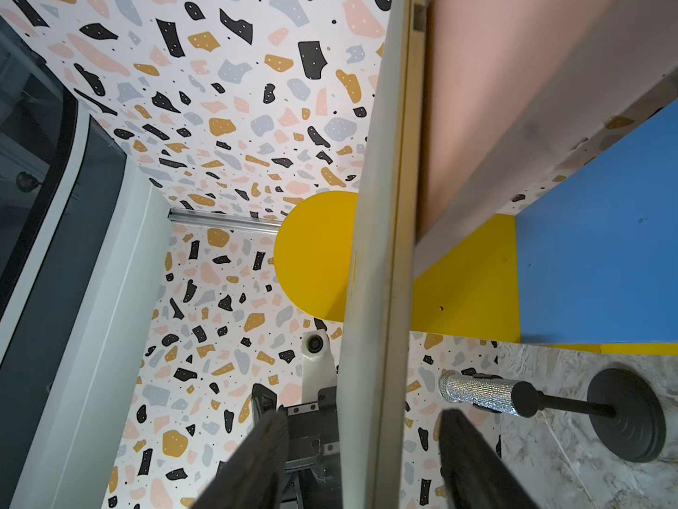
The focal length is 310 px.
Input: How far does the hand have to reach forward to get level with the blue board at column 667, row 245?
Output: 0.19 m
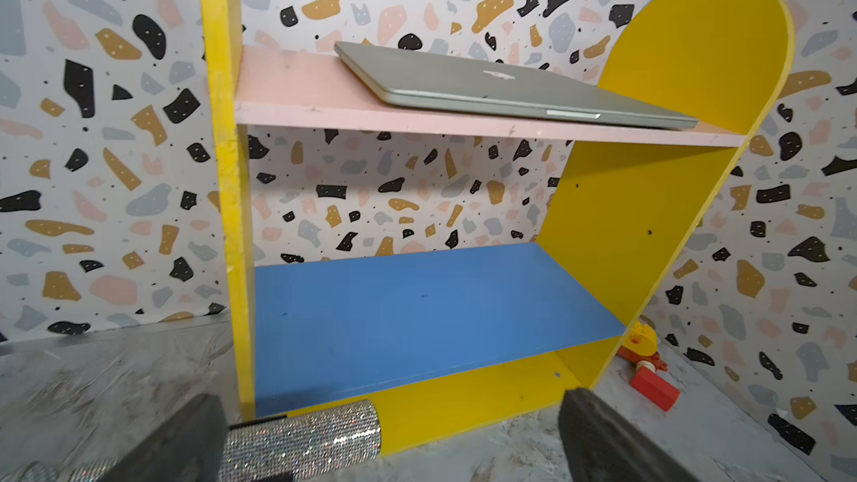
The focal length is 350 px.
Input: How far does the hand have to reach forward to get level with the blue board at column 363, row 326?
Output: 0.25 m
